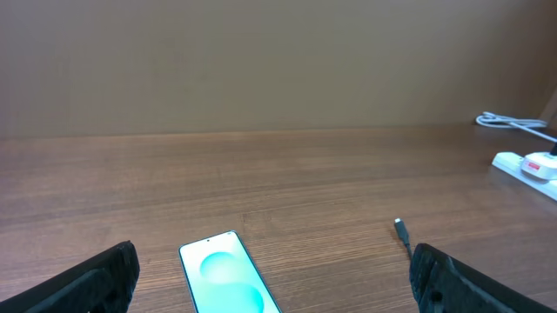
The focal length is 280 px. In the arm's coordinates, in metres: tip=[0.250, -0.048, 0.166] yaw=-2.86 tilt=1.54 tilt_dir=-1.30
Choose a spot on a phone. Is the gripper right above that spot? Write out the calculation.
Phone: at (229, 290)
Spot straight below the gripper: below the image
Gap right in the image ≈ -0.035 m
Gap up in the image ≈ 0.114 m
Image right, in the arm's axes = (cos(yaw), sin(yaw)) = (cos(-2.86), sin(-2.86)) = (-0.961, -0.278)
Image up, in the arm's axes = (-sin(yaw), cos(yaw)) = (0.278, -0.961)
Move = gap right × image right + gap up × image up = -0.035 × (-0.961, -0.278) + 0.114 × (0.278, -0.961) = (0.065, -0.100) m
Goal = tip + move = (0.250, -0.048) + (0.065, -0.100) = (0.315, -0.148) m
Length of the move = √(0.065² + (-0.100)²) = 0.119 m
Lined up (within 0.02 m)? 0.119 ≥ 0.02, so no
